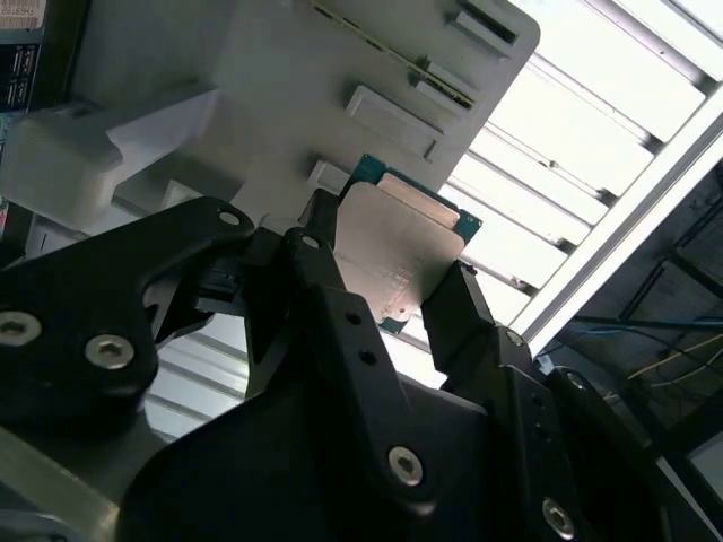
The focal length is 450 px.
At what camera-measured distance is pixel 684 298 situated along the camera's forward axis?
49.87 inches

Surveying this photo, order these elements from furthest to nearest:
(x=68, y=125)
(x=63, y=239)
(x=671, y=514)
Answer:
(x=63, y=239) → (x=68, y=125) → (x=671, y=514)

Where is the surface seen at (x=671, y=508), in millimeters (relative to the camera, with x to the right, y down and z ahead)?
(57, 44, 82)

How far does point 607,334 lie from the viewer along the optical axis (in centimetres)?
131.9

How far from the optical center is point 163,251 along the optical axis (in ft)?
0.280

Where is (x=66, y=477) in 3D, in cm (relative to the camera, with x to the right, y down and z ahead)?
(-3.5, 2.5, 5.3)

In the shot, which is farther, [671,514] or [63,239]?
[63,239]

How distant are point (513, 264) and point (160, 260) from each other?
0.270 meters

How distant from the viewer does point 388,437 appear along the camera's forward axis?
63 mm

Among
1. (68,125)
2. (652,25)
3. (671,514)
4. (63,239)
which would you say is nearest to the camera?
(671,514)

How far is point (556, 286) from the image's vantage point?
31.8 cm

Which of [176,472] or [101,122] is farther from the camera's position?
[101,122]

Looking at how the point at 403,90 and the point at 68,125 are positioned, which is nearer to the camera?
the point at 68,125

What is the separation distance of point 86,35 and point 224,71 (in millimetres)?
75

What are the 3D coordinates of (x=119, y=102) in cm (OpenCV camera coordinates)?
(-13.9, -9.6, 25.6)

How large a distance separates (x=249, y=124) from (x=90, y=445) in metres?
0.233

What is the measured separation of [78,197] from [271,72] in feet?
0.477

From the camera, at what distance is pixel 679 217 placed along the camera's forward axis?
1.154 meters

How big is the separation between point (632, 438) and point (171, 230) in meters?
0.109

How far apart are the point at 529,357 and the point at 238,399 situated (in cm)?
31.0

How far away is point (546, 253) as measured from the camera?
307mm

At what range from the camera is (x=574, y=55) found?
25.0 cm

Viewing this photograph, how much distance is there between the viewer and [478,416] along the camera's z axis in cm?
8.8
